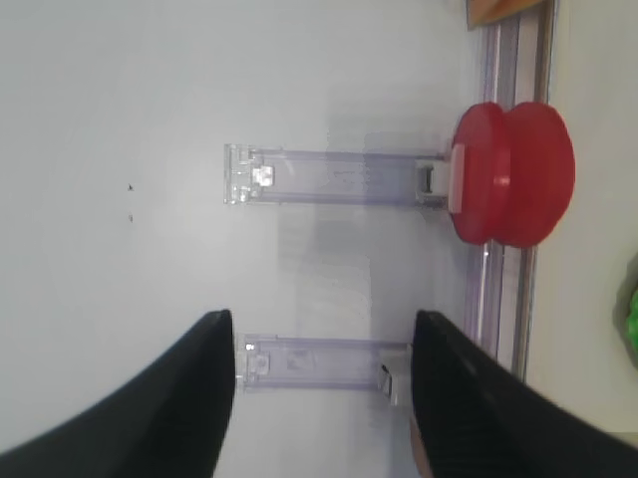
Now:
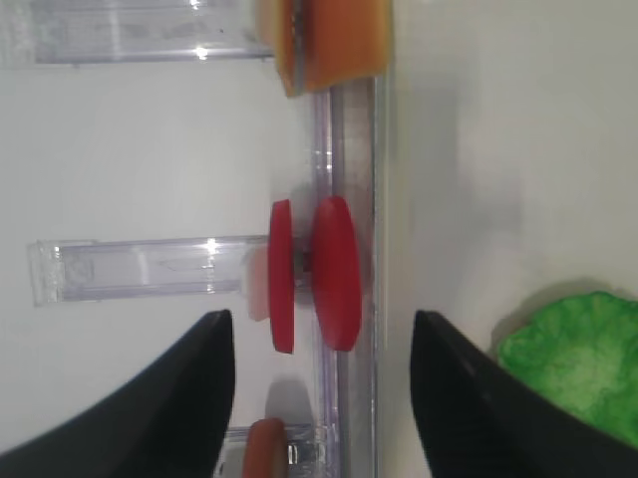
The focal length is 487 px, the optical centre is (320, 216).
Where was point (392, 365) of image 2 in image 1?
[531, 288]
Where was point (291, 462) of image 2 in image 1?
hidden
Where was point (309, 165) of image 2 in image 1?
[475, 95]
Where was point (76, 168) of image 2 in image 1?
[269, 80]
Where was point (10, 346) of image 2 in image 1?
[185, 240]
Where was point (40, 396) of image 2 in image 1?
[205, 291]
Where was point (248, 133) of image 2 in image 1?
[424, 61]
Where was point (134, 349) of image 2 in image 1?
[298, 252]
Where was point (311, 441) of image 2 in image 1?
hidden
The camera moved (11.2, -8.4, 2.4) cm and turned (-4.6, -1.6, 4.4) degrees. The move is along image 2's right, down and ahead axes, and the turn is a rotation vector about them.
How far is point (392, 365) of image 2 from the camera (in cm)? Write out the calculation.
In image 1: (531, 288)
Lens distortion: small
Without the rotation = (531, 288) rotated by (4.6, 1.6, -4.4) degrees = (549, 232)
Parallax in x = 549 − 392 = 157 px
Pixels from centre = 549 − 320 = 229 px
Depth = (focal length × move right − pixels from centre × move ahead) / parallax = (487 × 11.2 − 229 × 2.4) / 157 = (5454.4 − 549.6) / 157 = 4904.8 / 157 = 31.2 cm
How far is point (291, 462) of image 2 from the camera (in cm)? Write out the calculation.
In image 1: hidden, so can't triangulate
Estimated depth ≈ 32.0 cm
